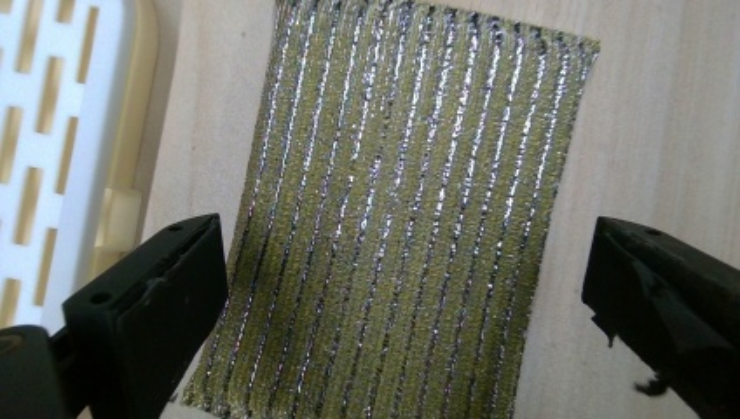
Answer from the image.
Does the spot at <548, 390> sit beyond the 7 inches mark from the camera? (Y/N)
N
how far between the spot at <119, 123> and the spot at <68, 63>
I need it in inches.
0.8 inches
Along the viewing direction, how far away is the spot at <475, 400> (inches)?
4.6 inches
